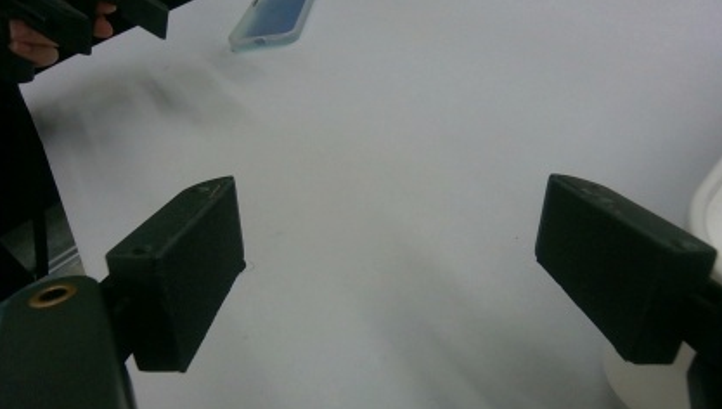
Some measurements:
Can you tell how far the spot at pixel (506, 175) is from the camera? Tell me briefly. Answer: About 8.4 inches from the camera.
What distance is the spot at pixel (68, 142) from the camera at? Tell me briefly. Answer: 13.3 inches, roughly.
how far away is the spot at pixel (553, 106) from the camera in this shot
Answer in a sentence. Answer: It's about 9.5 inches away.
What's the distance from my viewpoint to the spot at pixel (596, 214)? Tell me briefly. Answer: Looks like 3.1 inches.
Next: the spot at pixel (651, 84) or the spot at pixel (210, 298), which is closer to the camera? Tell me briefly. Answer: the spot at pixel (210, 298)
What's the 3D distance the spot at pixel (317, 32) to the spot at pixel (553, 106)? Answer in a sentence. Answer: The distance is about 9.5 inches.
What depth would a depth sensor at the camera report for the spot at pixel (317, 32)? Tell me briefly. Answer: Roughly 14.8 inches from the viewpoint.
